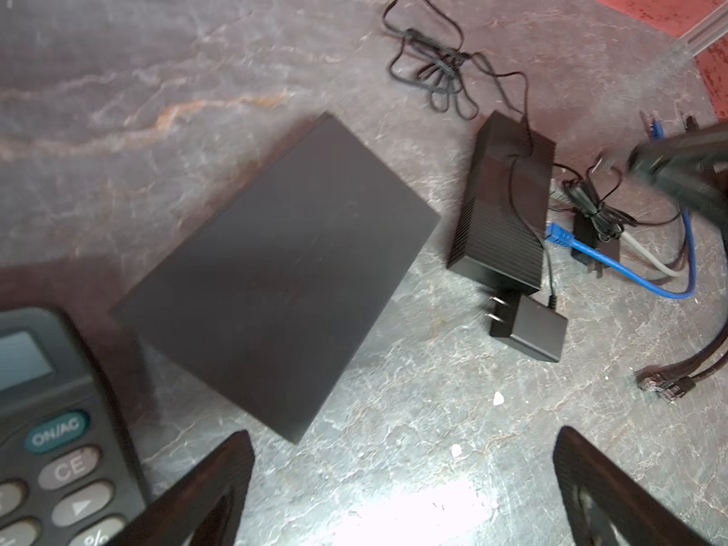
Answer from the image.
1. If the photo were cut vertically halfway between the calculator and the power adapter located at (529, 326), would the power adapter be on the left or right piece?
right
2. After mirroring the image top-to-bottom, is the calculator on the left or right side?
left
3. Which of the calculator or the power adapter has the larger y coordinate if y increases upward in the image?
the power adapter
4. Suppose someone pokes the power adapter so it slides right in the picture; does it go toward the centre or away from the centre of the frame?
away from the centre
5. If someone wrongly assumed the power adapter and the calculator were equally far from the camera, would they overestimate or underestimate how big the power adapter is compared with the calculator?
underestimate
